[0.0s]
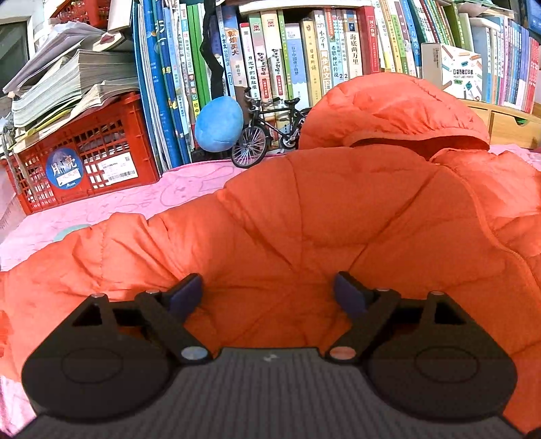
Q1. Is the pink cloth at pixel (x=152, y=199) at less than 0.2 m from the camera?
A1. no

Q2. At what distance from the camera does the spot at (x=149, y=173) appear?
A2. approx. 0.335 m

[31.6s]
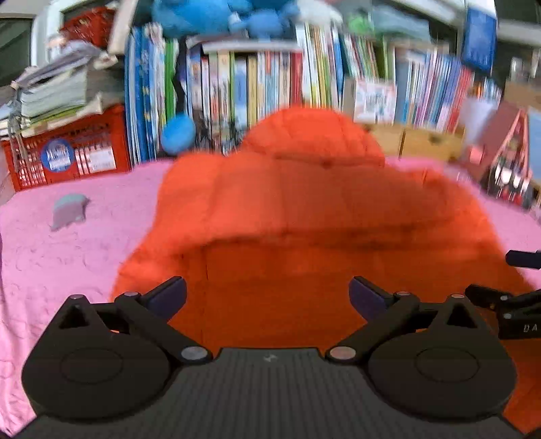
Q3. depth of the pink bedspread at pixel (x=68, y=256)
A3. approx. 0.221 m

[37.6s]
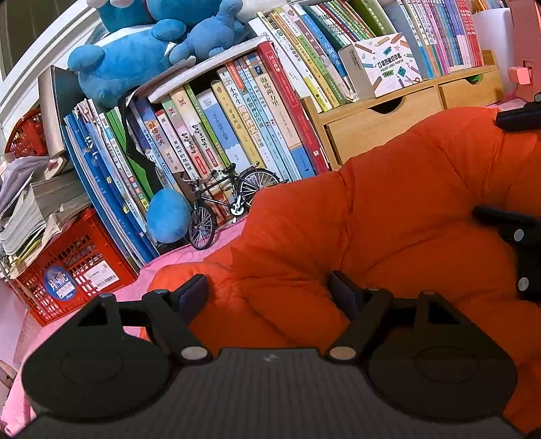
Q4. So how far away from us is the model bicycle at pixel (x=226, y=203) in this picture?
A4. approx. 0.383 m

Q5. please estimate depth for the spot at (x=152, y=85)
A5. approx. 0.305 m

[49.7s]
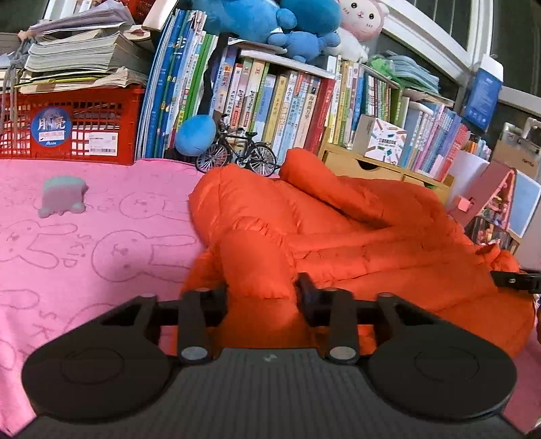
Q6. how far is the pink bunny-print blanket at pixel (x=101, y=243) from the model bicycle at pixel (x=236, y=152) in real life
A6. approx. 0.330 m

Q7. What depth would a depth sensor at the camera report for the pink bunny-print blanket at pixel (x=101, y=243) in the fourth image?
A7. approx. 0.194 m

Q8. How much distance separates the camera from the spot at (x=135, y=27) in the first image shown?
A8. approx. 0.227 m

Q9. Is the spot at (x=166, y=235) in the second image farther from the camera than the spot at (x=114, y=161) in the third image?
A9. no

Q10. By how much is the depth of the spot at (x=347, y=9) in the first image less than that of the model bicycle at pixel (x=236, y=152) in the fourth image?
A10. 0.209 m

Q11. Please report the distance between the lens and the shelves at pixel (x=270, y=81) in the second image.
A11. approx. 0.454 m

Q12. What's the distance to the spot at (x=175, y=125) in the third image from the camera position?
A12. approx. 0.341 m

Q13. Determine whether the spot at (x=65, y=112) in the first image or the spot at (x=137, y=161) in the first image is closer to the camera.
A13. the spot at (x=65, y=112) in the first image

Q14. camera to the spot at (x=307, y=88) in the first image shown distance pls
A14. approx. 0.353 m

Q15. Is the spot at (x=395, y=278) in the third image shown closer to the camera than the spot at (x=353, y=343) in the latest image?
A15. no

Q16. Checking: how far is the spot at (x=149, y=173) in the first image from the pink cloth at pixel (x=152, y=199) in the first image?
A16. approx. 0.064 m

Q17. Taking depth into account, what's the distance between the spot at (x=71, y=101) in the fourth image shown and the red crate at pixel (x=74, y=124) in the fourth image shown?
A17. approx. 0.042 m

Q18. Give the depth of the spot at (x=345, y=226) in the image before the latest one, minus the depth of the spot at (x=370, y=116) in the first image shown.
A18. -0.105 m

